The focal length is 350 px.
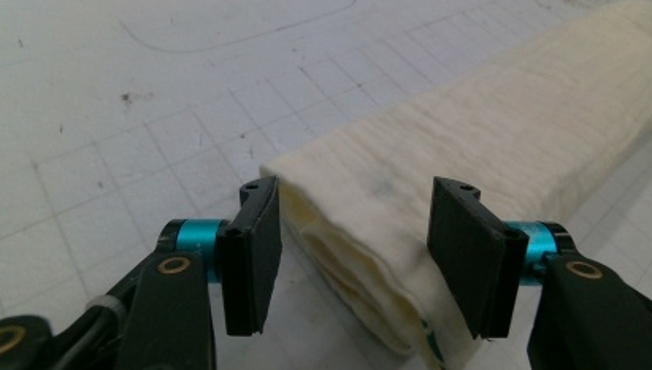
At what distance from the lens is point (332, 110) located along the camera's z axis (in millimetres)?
164

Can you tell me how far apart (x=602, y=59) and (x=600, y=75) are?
0.058ft

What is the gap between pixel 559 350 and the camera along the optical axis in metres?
0.060

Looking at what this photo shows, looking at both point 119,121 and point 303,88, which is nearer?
point 119,121

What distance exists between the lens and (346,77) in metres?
0.179

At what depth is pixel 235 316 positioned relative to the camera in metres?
0.071

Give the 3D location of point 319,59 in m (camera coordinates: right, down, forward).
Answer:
(-0.003, -0.067, 0.183)

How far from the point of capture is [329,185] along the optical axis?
0.100 metres

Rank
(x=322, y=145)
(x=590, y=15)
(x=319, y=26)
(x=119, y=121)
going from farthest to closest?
(x=590, y=15) > (x=319, y=26) > (x=119, y=121) > (x=322, y=145)

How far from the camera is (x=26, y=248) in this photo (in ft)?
0.350

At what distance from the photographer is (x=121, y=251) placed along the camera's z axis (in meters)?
0.111

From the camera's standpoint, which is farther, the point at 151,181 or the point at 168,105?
the point at 168,105

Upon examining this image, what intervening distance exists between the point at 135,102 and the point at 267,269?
0.109m

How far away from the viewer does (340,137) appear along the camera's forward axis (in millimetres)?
120

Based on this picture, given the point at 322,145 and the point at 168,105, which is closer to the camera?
the point at 322,145

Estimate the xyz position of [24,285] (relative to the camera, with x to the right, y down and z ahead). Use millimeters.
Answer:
(-90, 30, 101)

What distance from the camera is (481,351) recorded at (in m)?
0.115

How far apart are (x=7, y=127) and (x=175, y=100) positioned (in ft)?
0.199

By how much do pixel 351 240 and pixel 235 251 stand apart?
0.032m

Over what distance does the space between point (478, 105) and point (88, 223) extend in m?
0.159

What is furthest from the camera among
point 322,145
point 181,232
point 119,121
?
point 119,121

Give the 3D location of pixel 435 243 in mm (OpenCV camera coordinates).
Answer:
(29, 16, 91)

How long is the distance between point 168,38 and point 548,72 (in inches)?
7.70
